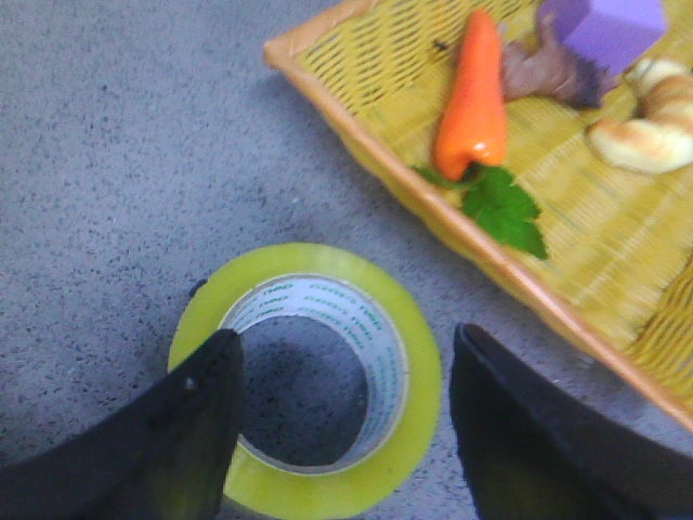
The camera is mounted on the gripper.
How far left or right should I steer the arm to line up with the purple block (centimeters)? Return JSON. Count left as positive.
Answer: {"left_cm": -17.9}
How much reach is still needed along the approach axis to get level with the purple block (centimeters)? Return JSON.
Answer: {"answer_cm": 29.8}
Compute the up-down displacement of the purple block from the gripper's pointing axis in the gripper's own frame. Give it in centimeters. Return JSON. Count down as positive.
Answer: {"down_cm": -7.7}
